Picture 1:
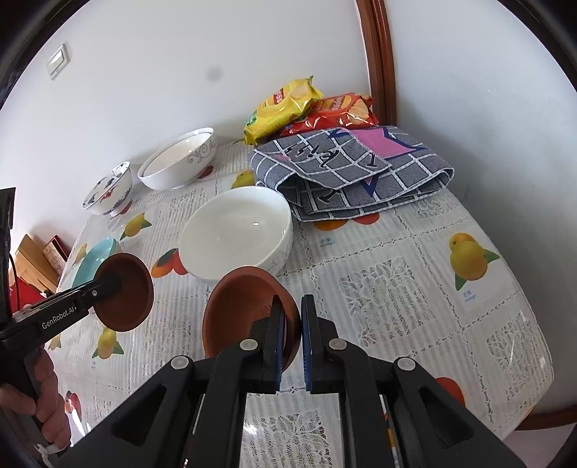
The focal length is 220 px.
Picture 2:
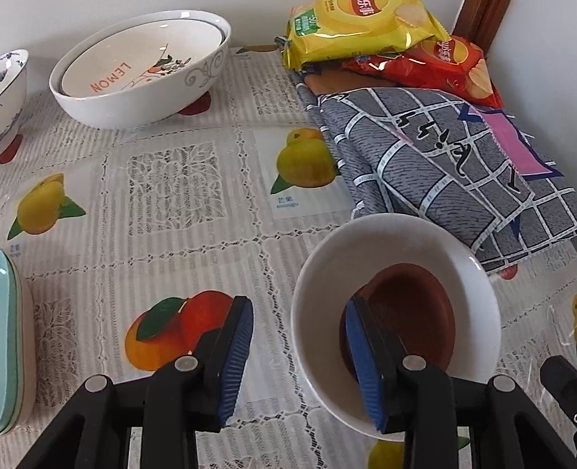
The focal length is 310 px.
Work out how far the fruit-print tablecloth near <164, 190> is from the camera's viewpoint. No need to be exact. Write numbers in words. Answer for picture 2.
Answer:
twenty-four centimetres
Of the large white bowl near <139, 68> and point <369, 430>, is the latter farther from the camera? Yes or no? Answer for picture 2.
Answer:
no
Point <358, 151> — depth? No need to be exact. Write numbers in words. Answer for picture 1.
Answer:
thirty centimetres
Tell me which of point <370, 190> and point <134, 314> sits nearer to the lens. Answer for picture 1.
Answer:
point <134, 314>
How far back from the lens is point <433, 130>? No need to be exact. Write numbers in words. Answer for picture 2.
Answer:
twenty-five centimetres
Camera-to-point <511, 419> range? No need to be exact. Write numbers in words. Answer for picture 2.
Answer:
five centimetres
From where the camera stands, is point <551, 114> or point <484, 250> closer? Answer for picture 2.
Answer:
point <484, 250>
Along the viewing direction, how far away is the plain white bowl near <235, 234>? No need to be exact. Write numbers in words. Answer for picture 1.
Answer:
twenty-six centimetres
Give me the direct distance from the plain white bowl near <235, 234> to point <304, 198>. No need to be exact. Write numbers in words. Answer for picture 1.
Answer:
nine centimetres
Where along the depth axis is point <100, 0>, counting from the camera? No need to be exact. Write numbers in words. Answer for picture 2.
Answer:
twenty-five centimetres
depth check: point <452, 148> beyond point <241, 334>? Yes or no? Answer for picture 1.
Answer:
yes
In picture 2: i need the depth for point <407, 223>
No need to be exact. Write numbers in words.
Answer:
seventeen centimetres
